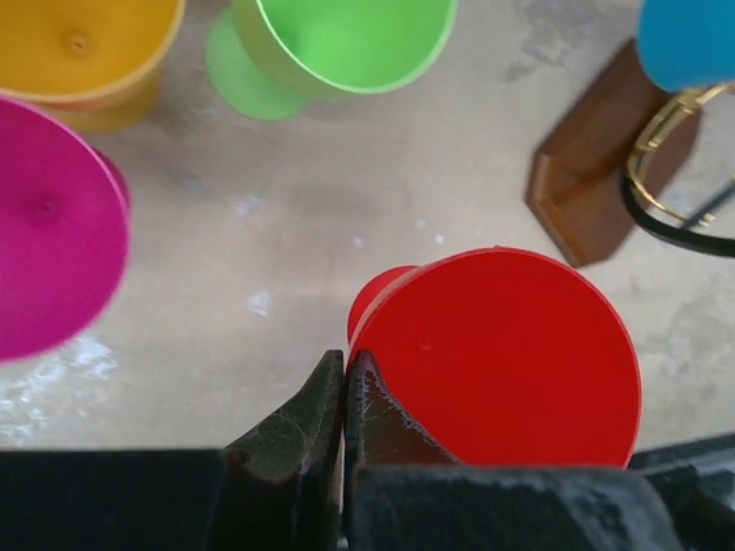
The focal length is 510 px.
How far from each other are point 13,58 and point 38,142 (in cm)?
4.5

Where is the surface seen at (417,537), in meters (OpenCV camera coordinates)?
(0.003, 0.015, 0.030)

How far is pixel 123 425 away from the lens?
339 mm

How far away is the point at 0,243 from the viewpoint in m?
0.230

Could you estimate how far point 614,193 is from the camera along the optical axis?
1.512ft

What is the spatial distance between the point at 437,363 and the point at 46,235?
0.199m

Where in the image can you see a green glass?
[346, 17]

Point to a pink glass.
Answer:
[26, 226]

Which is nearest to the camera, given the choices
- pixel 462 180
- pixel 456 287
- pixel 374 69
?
pixel 456 287

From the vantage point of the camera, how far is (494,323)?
0.588ft

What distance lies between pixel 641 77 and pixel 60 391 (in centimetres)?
52.5

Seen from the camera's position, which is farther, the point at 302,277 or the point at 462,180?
the point at 462,180

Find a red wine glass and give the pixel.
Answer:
(495, 358)

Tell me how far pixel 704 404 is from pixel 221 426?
568mm

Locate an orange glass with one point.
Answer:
(65, 24)

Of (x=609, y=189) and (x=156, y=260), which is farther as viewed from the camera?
(x=609, y=189)

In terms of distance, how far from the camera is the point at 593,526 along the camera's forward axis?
30mm

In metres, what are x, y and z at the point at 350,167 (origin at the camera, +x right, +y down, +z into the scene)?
(-0.012, -0.078, 0.370)

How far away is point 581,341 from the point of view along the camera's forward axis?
0.517 feet

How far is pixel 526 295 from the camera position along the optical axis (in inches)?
6.48

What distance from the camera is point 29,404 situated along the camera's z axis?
0.314 m
